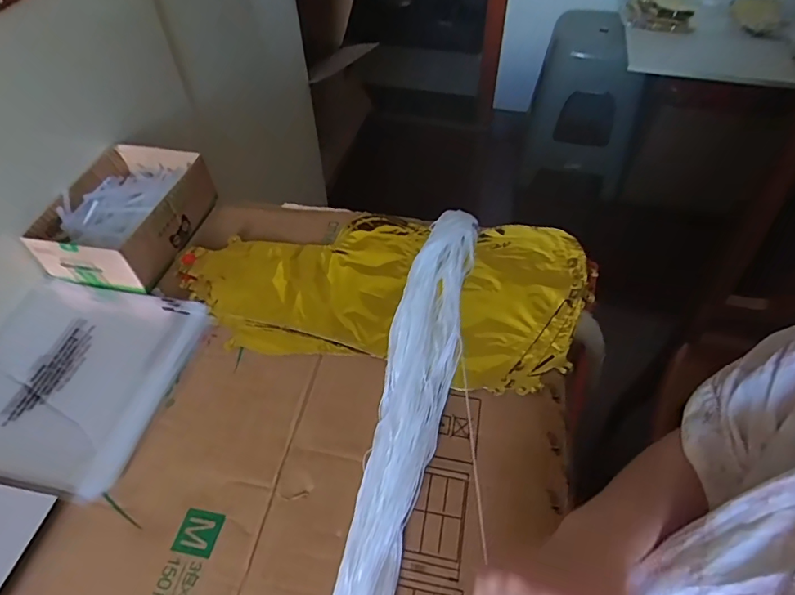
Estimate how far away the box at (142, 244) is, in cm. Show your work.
Opposite edges: (192, 152), (69, 281)
Real span ~ 21.8 cm
Span in the image = sqrt((192 - 69)**2 + (281 - 152)**2) = 178 px
Focal length ~ 500 px
Distance from the camera = focal length * real span / span in the image = 500 * 21.8 / 178 = 61.2 cm
